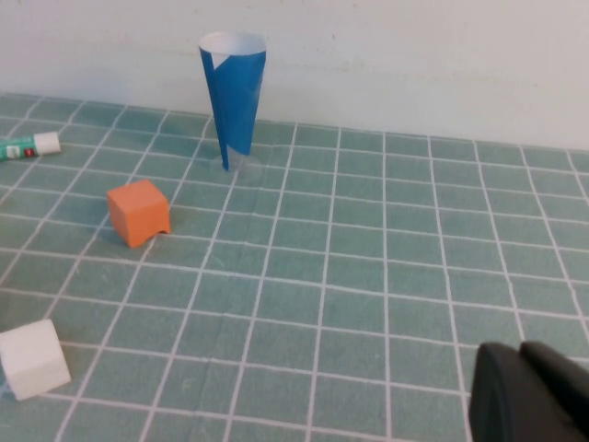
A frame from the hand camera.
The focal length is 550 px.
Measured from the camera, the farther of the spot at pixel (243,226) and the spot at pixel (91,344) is the spot at pixel (243,226).
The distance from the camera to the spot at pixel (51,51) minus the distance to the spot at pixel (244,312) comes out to 6.1 in.
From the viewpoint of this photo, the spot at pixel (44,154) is 18.3 in away.
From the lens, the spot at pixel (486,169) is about 19.4 in away.
